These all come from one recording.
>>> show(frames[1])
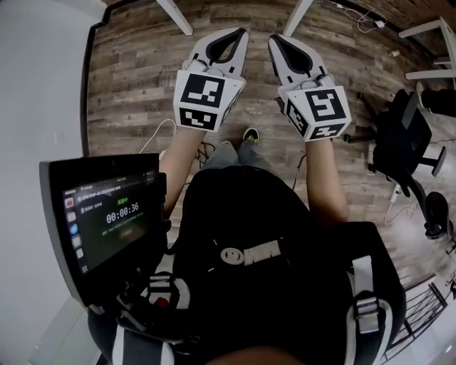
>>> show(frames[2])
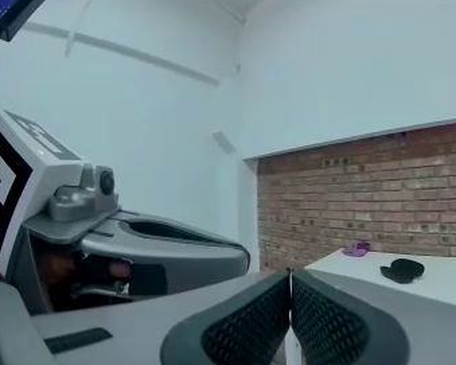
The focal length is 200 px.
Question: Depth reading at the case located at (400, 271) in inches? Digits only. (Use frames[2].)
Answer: 22.5

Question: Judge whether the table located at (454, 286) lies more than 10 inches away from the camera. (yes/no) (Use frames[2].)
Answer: Yes

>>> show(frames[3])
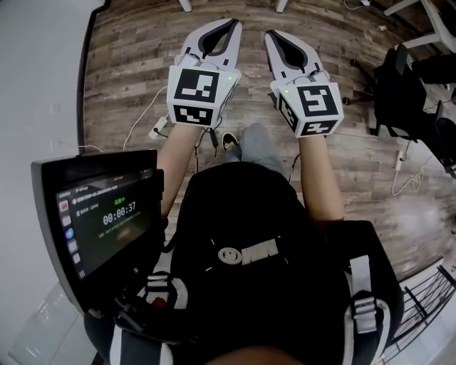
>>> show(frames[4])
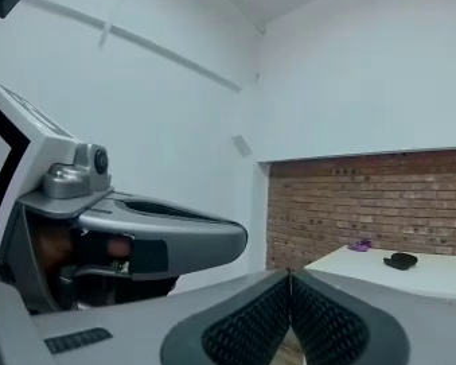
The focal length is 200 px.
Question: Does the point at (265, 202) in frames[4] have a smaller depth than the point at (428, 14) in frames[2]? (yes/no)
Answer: No

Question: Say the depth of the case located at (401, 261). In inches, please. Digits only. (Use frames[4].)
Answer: 29.7

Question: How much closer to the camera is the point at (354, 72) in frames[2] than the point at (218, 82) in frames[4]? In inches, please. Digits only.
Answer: 34.4

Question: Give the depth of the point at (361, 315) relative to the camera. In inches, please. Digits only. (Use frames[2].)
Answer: 2.1

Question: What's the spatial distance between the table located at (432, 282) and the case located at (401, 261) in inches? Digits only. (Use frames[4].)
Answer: 8.9

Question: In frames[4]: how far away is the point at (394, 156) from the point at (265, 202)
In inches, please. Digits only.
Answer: 48.5

